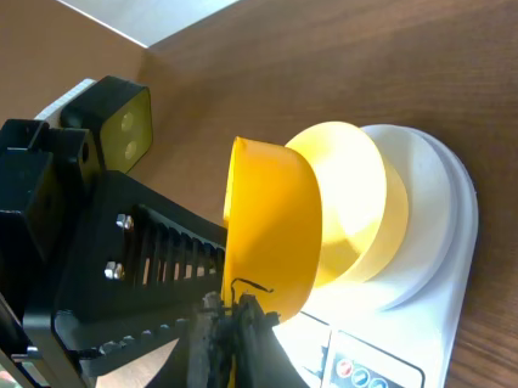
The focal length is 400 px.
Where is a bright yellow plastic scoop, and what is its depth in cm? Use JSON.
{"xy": [271, 198], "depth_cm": 11.3}
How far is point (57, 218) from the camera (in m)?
0.134
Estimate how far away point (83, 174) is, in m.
0.139
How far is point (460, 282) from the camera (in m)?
0.241
